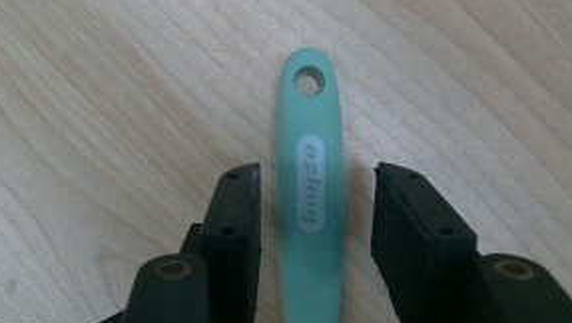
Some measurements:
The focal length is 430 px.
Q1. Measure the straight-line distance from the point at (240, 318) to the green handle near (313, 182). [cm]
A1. ~4.8 centimetres

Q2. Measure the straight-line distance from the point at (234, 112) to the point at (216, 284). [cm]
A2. ~5.7 centimetres

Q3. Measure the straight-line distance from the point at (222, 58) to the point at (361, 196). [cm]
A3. ~5.3 centimetres

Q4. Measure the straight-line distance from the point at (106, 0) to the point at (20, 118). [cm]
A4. ~3.9 centimetres

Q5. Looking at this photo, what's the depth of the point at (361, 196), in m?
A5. ~0.120 metres

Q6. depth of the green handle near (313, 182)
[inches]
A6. ~4.5 inches

